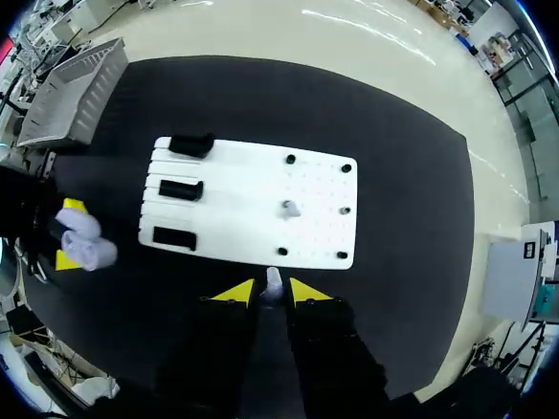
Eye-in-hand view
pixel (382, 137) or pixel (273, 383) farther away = pixel (382, 137)
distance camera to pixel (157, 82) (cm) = 27
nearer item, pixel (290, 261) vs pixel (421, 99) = pixel (290, 261)
